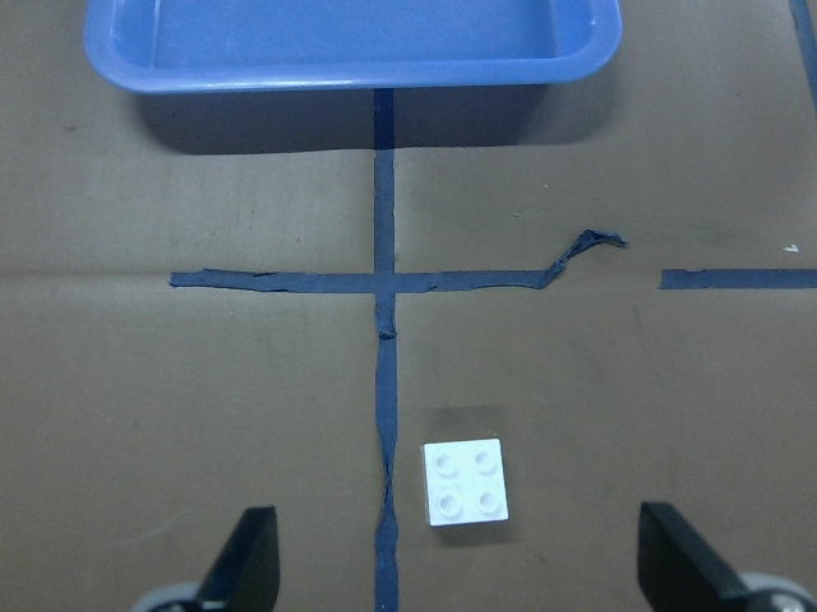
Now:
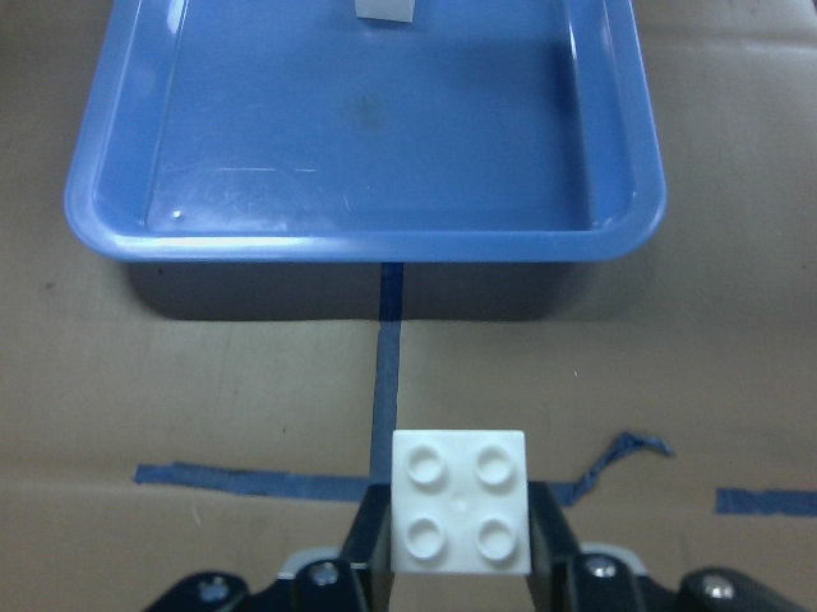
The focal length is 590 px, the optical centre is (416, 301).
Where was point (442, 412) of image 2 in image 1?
[433, 220]
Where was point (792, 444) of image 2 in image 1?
[723, 234]
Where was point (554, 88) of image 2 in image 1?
out of view
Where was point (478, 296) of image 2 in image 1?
[459, 125]
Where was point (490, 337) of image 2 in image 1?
[472, 159]
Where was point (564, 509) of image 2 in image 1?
[538, 291]
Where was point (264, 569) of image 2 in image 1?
[291, 347]
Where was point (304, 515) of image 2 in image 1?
[321, 306]
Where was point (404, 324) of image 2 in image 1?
[396, 151]
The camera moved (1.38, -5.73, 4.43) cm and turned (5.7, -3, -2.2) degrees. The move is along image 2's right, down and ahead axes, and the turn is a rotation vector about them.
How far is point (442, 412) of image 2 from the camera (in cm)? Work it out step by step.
Same point in image 1: (433, 220)
Lens distortion: small
Corrected for the turn = (433, 220) rotated by (-5.7, 3, 2.2) degrees = (466, 280)
Disparity in y = 280 - 412 = -132 px
Pixels from centre = 280 - 301 = -21 px
Depth = (focal length * move down - pixels from centre * move ahead) / disparity = (590 * (-5.73) - (-21) * 4.43) / (-132) = (-3380.7 - (-93.03)) / (-132) = -3287.67 / (-132) = 24.9 cm
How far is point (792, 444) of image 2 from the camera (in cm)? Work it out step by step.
Same point in image 1: (723, 234)
Lens distortion: small
Corrected for the turn = (723, 234) rotated by (-5.7, 3, 2.2) degrees = (763, 305)
Disparity in y = 305 - 444 = -139 px
Pixels from centre = 305 - 301 = 4 px
Depth = (focal length * move down - pixels from centre * move ahead) / disparity = (590 * (-5.73) - 4 * 4.43) / (-139) = (-3380.7 - 17.72) / (-139) = -3398.42 / (-139) = 24.4 cm
